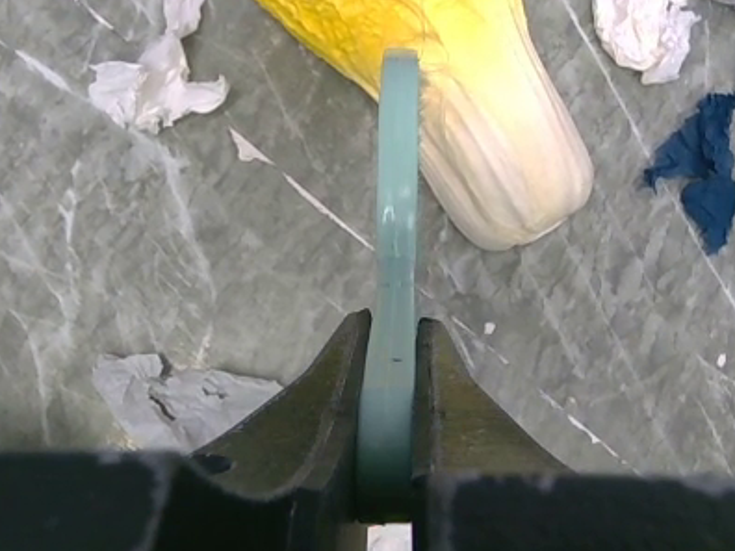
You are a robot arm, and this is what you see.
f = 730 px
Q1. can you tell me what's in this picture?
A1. a gripper is holding a teal stick-like object over a grey marbled surface, with a yellow and white vegetable-like item and some crumpled scraps lying around.

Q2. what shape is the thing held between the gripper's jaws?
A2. long and narrow, like a bar

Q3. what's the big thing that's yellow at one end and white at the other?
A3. it looks like a napa cabbage, maybe a fake one.

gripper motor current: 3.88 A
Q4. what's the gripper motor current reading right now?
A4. 3.88 A

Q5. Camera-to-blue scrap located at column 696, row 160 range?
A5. 16.4 in

